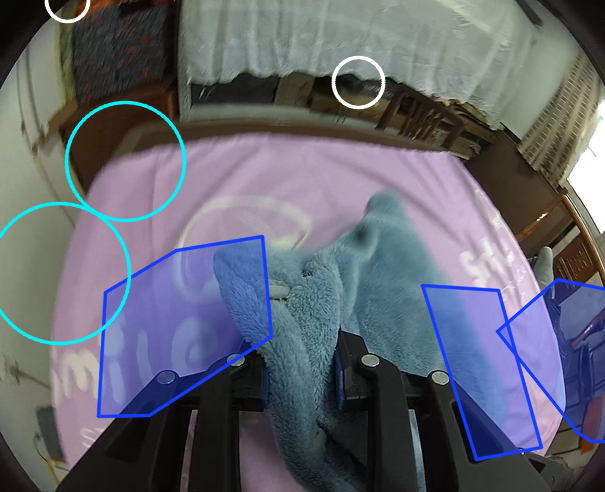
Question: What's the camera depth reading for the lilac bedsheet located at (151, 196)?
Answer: 0.251 m

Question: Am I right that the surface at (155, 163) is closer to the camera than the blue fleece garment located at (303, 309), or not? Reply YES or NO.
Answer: NO

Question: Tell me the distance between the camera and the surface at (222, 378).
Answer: 0.067 m

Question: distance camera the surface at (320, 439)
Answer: 0.082 m

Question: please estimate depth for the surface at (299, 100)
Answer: 0.928 m

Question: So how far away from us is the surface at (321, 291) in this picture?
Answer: 0.112 m

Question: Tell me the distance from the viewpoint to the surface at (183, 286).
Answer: 0.204 m

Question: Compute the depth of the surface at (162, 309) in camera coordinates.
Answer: 0.186 m

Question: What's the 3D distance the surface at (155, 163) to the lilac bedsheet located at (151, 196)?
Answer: 0.076 m

